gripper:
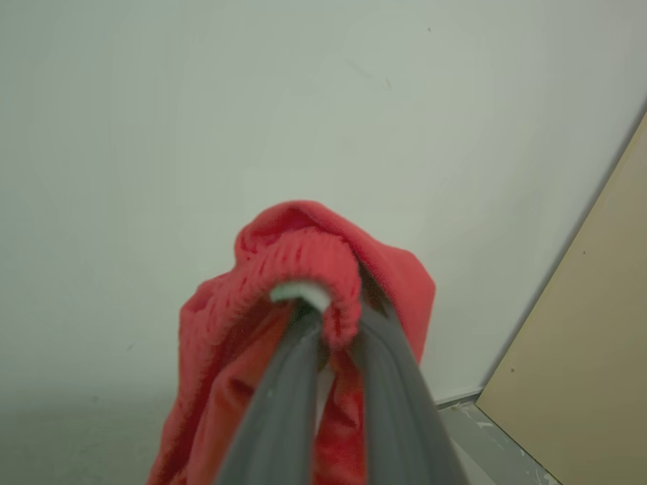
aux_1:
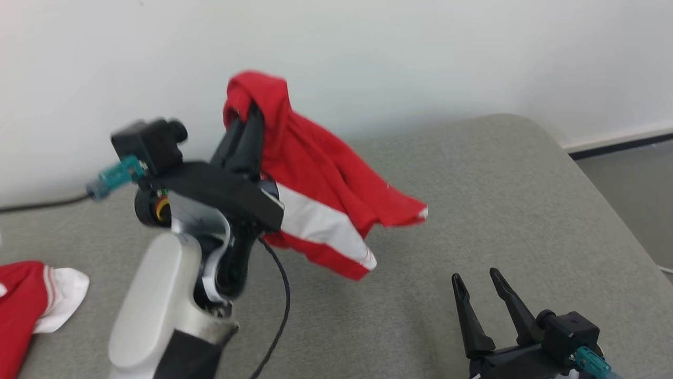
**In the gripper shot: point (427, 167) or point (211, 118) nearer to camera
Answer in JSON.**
{"result": "point (211, 118)"}

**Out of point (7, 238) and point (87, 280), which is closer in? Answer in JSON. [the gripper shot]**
{"result": "point (7, 238)"}

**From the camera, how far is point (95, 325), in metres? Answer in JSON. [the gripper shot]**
{"result_m": 0.474}

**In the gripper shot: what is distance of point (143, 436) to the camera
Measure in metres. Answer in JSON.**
{"result_m": 0.389}

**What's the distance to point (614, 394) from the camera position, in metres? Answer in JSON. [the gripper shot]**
{"result_m": 0.838}

